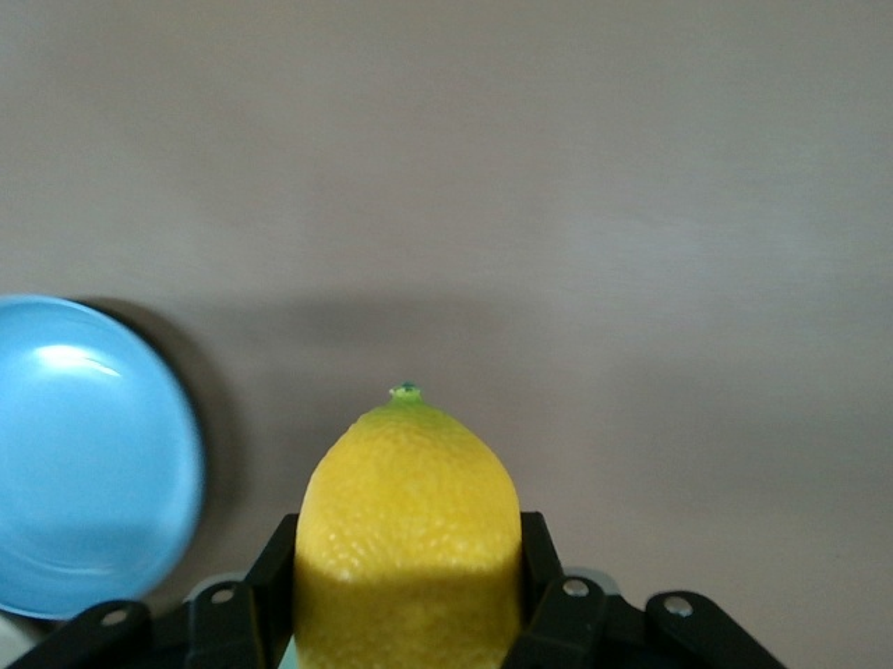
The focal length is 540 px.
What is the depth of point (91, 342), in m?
0.316
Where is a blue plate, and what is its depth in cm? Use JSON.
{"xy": [101, 438], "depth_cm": 32.3}
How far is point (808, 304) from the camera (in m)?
0.293
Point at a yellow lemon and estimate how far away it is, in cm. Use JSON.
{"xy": [408, 542], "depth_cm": 11.9}
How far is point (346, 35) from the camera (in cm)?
30.1
